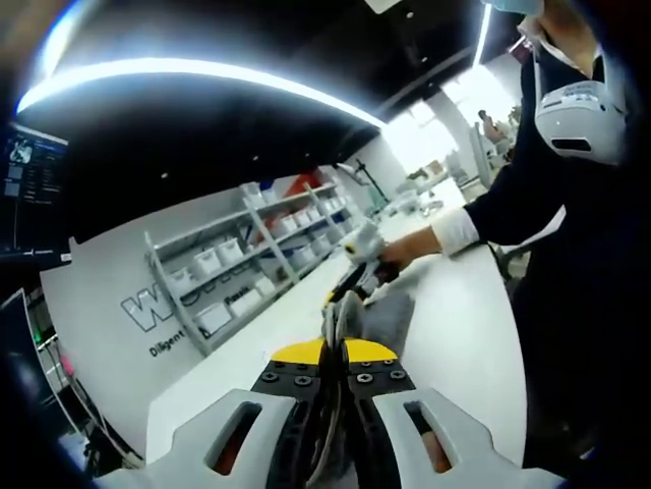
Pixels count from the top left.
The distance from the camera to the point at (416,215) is 4 ft.
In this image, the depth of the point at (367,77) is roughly 10 ft.
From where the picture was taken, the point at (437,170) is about 11 ft away.
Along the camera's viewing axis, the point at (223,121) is 7 ft out.
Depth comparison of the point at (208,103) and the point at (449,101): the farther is the point at (449,101).
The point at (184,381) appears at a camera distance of 2 ft.
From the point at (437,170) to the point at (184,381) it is 14 ft.
